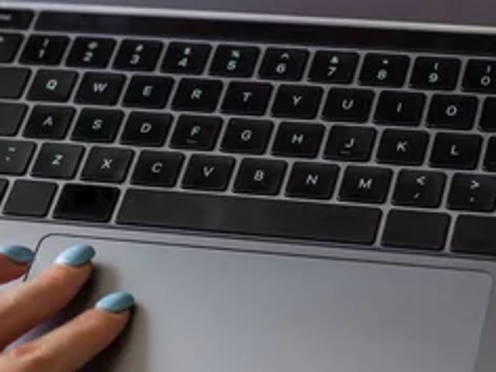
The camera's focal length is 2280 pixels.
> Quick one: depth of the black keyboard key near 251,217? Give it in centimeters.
Approximately 81.1cm.
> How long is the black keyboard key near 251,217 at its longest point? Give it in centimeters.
Approximately 9.2cm.
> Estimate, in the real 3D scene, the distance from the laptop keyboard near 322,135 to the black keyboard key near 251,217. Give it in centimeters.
Approximately 4.3cm.
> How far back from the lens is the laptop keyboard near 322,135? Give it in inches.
Approximately 32.6in.
